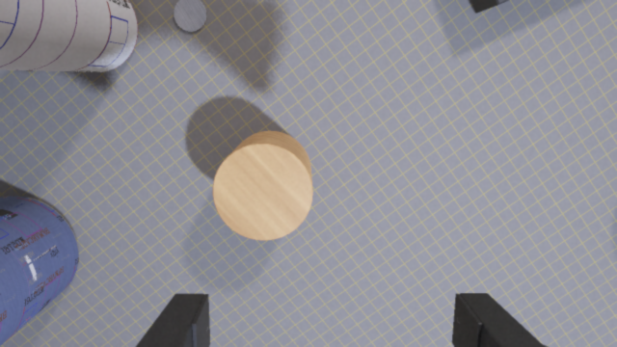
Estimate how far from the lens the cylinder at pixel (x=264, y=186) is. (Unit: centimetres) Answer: 23.4 centimetres
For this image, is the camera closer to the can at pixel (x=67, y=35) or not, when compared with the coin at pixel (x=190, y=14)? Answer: Yes
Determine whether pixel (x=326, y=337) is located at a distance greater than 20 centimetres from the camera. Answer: Yes
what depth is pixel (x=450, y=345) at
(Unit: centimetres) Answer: 31.7 centimetres
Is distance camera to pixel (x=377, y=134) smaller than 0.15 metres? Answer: No
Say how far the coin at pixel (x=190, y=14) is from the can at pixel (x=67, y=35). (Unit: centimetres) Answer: 9.0 centimetres
